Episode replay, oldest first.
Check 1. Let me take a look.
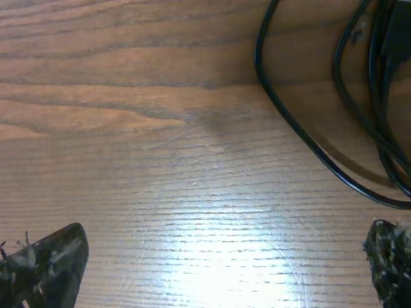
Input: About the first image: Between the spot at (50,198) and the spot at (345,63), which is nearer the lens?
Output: I'd say the spot at (345,63).
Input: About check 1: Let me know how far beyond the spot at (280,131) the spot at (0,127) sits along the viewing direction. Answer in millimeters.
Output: Around 51 millimeters, I think.
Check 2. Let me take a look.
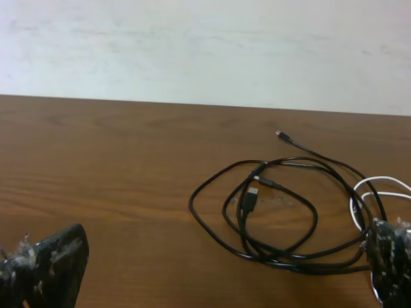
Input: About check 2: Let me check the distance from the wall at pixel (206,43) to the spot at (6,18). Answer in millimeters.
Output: Just about 382 millimeters.
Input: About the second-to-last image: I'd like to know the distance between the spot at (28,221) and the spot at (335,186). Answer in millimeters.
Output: My estimate is 217 millimeters.
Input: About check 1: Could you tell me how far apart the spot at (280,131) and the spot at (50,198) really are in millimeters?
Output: Around 168 millimeters.
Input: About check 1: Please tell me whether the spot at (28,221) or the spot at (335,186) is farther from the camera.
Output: The spot at (28,221), it's more distant.
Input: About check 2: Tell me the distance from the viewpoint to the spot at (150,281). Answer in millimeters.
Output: 262 millimeters from the camera.
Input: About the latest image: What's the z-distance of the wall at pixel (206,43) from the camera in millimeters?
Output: I'd estimate 537 millimeters.
